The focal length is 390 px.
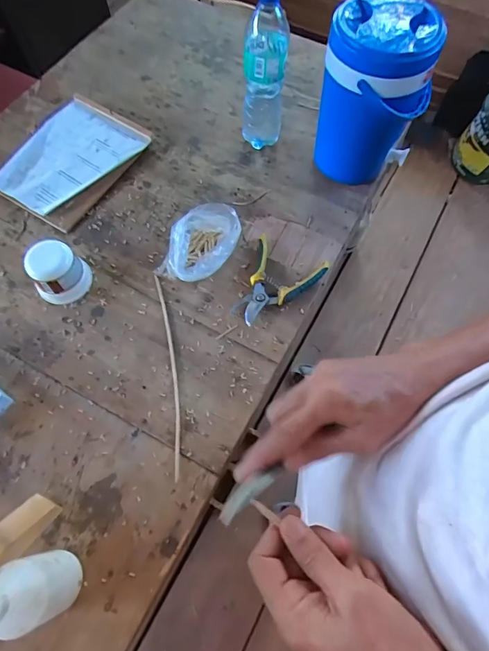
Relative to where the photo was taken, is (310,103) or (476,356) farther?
(310,103)

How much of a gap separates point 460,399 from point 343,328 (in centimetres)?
121.5

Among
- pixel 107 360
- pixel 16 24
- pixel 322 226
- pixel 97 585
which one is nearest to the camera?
pixel 97 585

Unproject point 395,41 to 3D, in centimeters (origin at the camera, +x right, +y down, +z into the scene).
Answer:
(28.1, -53.0, 73.6)

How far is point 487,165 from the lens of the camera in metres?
1.755

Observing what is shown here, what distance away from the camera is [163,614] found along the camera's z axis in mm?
1112

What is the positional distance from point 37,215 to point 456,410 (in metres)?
0.775

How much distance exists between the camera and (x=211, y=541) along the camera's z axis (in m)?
1.157

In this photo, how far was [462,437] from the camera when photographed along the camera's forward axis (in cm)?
26.3

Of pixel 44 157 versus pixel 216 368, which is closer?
pixel 216 368

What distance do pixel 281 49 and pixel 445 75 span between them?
1.572m

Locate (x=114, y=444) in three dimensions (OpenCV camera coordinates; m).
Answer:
(-0.198, 0.182, 0.603)

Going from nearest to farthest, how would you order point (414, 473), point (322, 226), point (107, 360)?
1. point (414, 473)
2. point (107, 360)
3. point (322, 226)

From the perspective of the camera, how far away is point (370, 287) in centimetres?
154.5

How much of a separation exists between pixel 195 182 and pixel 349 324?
89.2 centimetres

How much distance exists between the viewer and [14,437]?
60.9cm

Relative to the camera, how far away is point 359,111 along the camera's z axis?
692 millimetres

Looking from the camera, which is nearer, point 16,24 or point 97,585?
point 97,585

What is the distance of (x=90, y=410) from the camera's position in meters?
0.623

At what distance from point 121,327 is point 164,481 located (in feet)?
0.863

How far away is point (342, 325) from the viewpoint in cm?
148.3

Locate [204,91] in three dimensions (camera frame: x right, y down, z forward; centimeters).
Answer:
(-9.1, -54.1, 91.5)

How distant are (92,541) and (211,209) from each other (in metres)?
0.548
